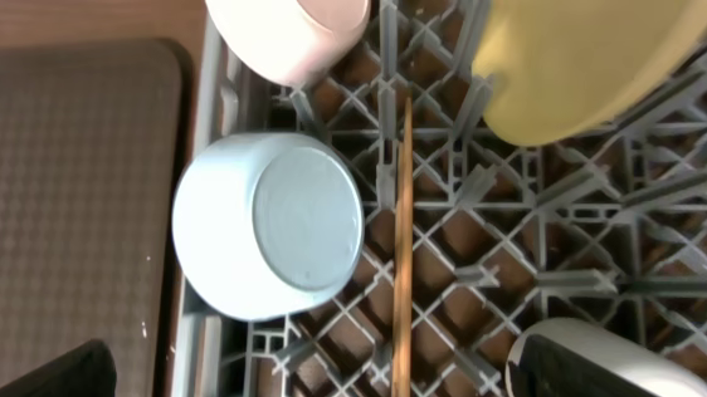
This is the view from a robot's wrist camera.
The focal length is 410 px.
How should I move — left/right, up/down — so the gripper aims at the white bowl at (288, 32)?
=> 1.3 centimeters left, 7.5 centimeters up
How should I move — left/right, up/down — so the gripper aims at the yellow plate at (589, 63)?
=> 13.4 centimeters right, 6.1 centimeters up
Please say if the chopstick at (403, 253) is on the left or right of the tool.
=> right
Tell me the distance between the camera and the white bowl at (288, 32).
=> 23.8 centimeters
How far does the light blue bowl at (276, 226) sit to either side of the jaws?
=> 1.7 centimeters left
Say whether the arm needs to shift left or right to align with the grey rack at (476, 253).
=> right
What's the left-right separation from the fingertips to the white cup at (589, 346)?
=> 14.2 centimeters right
